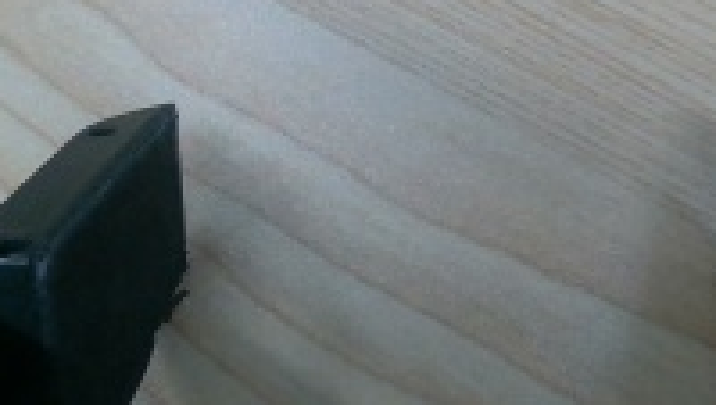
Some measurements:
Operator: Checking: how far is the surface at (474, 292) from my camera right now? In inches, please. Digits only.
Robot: 4.1
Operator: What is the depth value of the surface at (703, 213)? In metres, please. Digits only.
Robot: 0.106
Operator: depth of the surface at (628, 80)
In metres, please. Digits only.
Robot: 0.114
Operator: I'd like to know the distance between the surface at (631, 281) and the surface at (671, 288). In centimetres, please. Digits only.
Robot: 0.5
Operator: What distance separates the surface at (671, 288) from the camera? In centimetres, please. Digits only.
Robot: 10.2
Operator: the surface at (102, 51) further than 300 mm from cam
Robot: no
